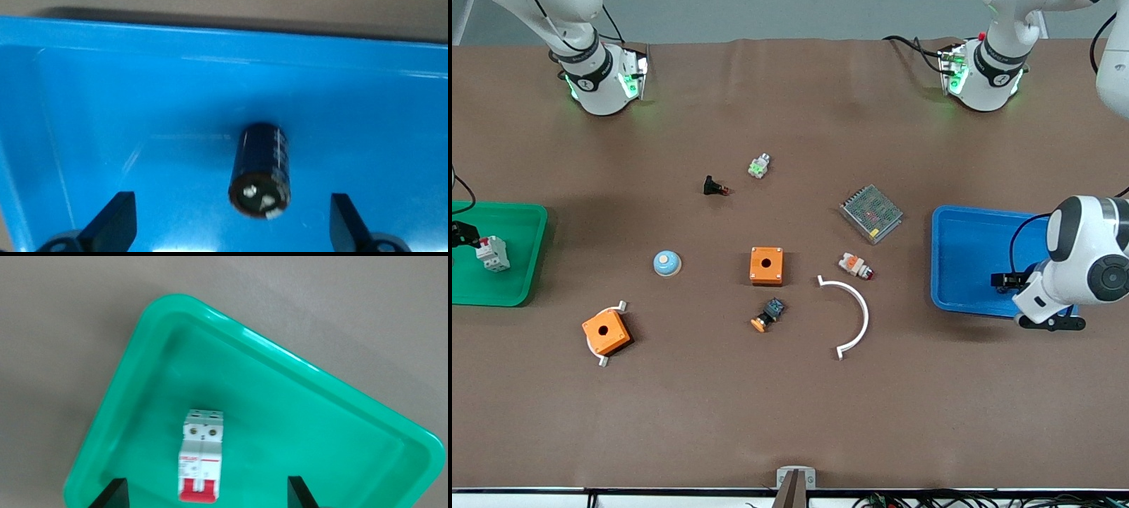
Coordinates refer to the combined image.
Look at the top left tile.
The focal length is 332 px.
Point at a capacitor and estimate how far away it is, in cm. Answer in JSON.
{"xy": [261, 171], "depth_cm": 15.7}
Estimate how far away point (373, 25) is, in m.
0.17
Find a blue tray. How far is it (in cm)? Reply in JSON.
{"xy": [132, 100], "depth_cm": 19.5}
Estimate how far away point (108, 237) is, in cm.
12.3
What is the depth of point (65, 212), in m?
0.23
